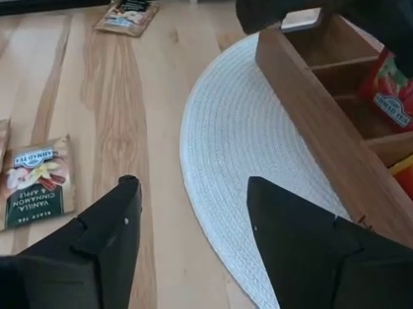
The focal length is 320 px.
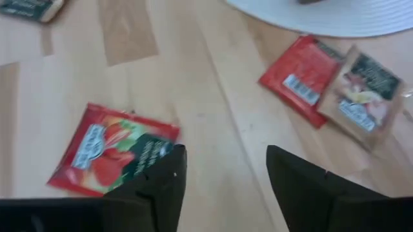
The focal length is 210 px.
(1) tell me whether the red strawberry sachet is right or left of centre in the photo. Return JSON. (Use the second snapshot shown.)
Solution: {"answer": "left"}
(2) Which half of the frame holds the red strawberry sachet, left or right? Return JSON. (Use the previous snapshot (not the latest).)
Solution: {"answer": "right"}
